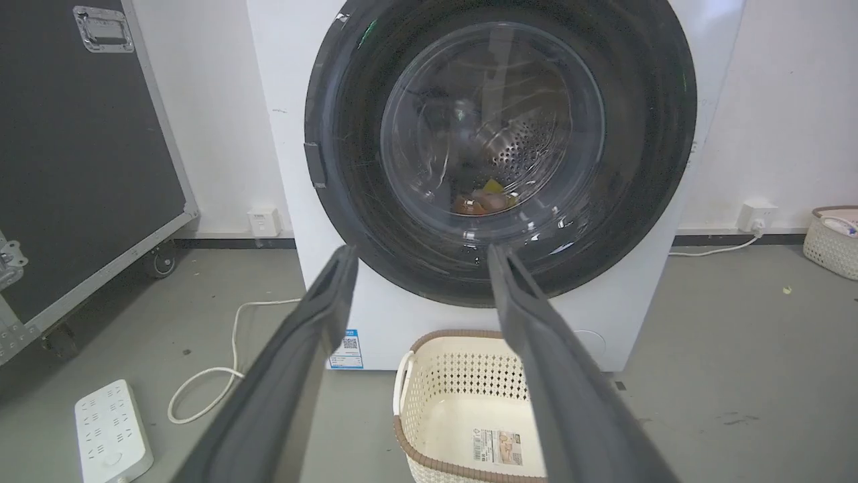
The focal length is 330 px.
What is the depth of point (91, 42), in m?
0.741
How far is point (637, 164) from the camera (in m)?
0.423
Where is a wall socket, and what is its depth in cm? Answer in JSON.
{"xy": [758, 210], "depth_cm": 102.5}
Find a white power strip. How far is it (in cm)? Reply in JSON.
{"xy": [117, 460], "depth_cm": 52.2}
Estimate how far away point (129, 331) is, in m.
0.848
